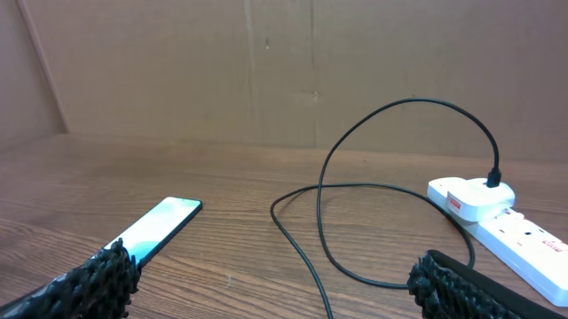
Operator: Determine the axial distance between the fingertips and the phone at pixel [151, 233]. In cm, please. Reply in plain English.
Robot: 25.3 cm or so.
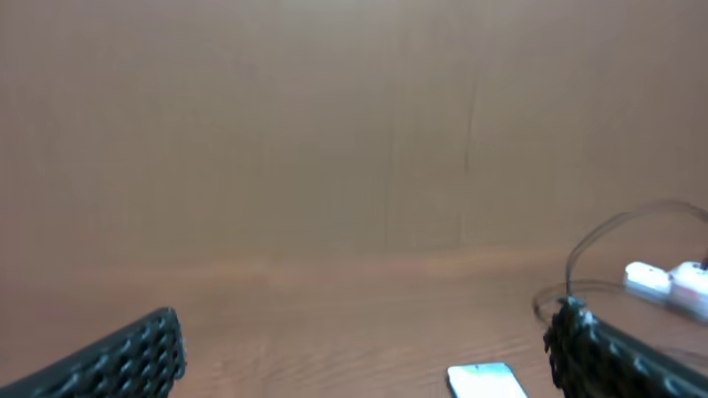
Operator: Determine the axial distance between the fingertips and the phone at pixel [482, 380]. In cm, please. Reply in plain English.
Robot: 19.5 cm or so.
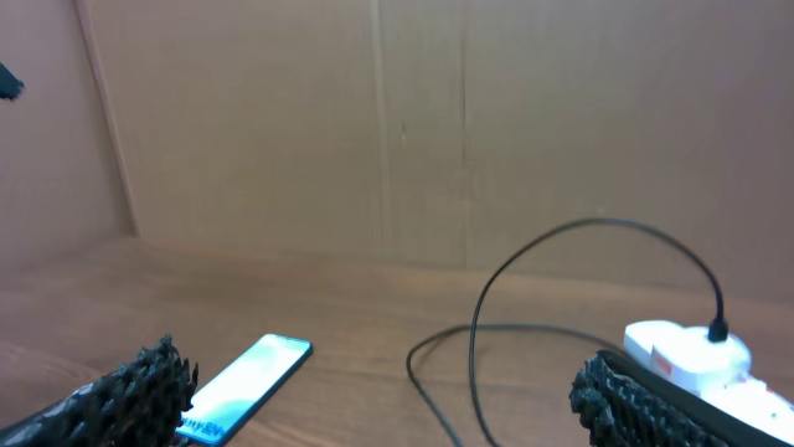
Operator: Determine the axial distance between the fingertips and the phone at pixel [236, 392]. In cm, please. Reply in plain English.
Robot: 23.3 cm or so.
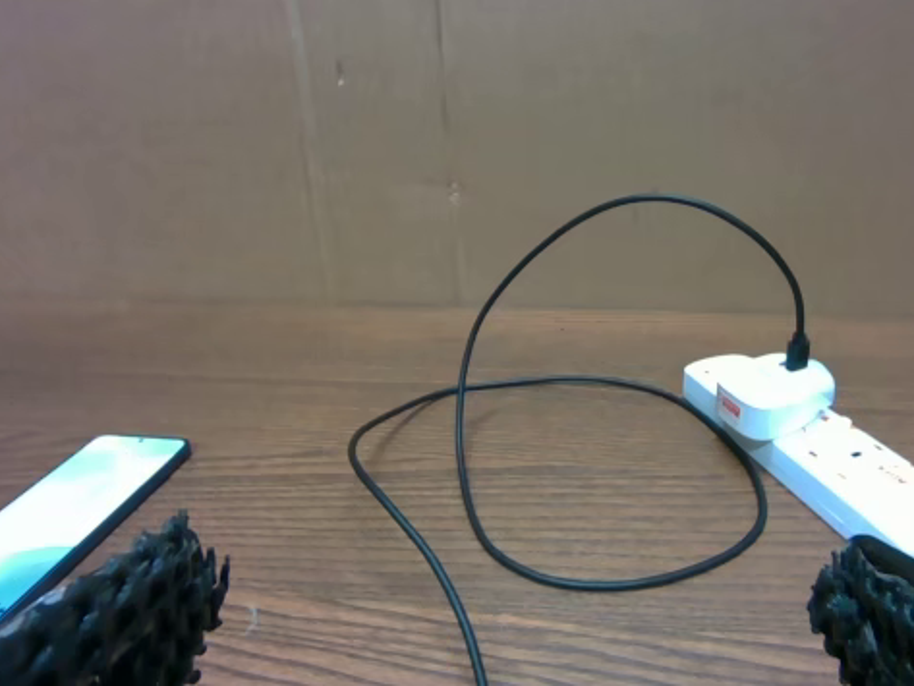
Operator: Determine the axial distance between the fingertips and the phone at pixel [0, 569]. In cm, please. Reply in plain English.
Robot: 17.6 cm or so.
